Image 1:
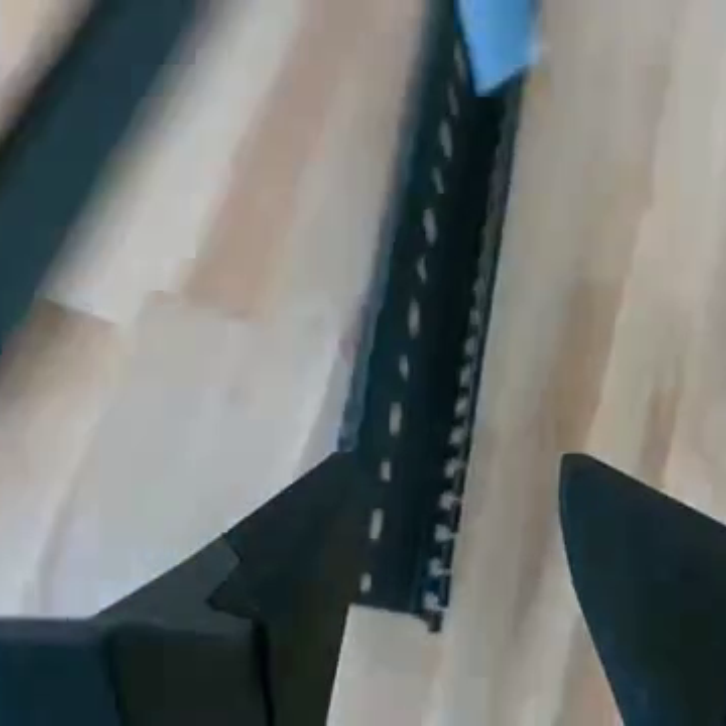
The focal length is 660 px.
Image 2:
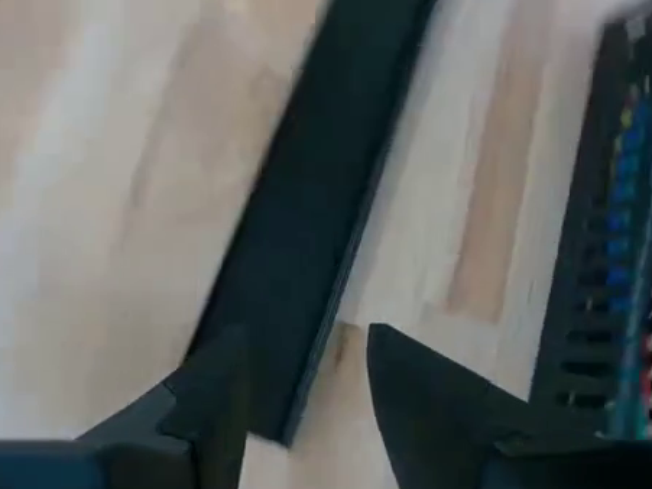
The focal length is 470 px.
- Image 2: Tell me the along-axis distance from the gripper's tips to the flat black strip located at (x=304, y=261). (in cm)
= 8.1
